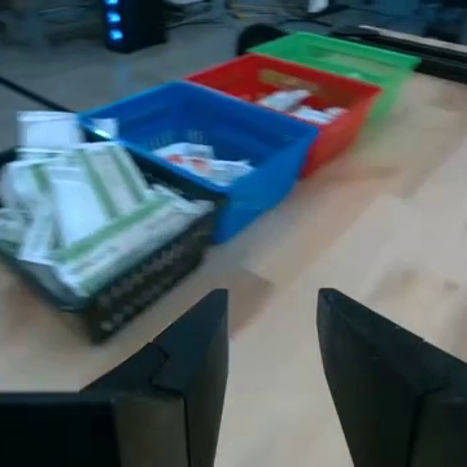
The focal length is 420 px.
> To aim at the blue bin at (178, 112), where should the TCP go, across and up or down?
Left: 6.5 centimeters, up: 3.2 centimeters
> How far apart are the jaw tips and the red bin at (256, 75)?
39.3 centimeters
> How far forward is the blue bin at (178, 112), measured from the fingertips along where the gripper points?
30.2 centimeters
